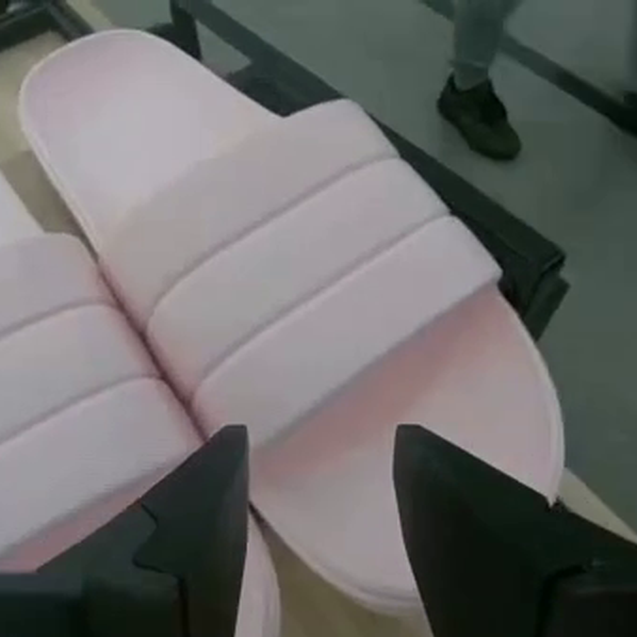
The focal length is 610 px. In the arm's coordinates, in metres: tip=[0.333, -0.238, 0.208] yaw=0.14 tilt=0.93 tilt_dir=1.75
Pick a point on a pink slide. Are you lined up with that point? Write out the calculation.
Pink slide: pixel (302, 276)
Going straight down, the gripper lands at: (316, 524)
Offset right in the image ≈ -0.002 m
Offset up in the image ≈ 0.051 m
Image right, in the arm's axes = (cos(yaw), sin(yaw)) = (cos(0.14), sin(0.14)) = (0.990, 0.140)
Image up, in the arm's axes = (-sin(yaw), cos(yaw)) = (-0.140, 0.990)
Move = offset right × image right + offset up × image up = -0.002 × (0.990, 0.140) + 0.051 × (-0.140, 0.990) = (-0.009, 0.050) m
New position = tip + move = (0.333, -0.238) + (-0.009, 0.050) = (0.324, -0.188) m
Length of the move = √((-0.009)² + 0.050²) = 0.051 m
Lined up (within 0.02 m)? 0.051 ≥ 0.02, so no
